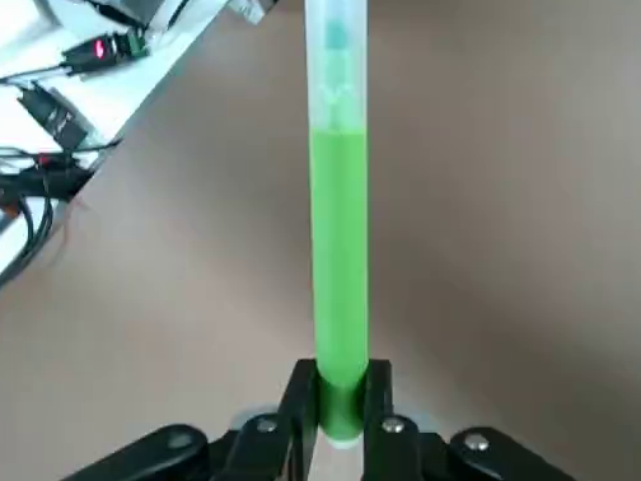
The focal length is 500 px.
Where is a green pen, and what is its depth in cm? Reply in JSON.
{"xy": [333, 1], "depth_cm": 11.4}
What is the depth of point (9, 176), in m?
0.496
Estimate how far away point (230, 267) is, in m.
0.496
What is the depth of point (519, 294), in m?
0.475
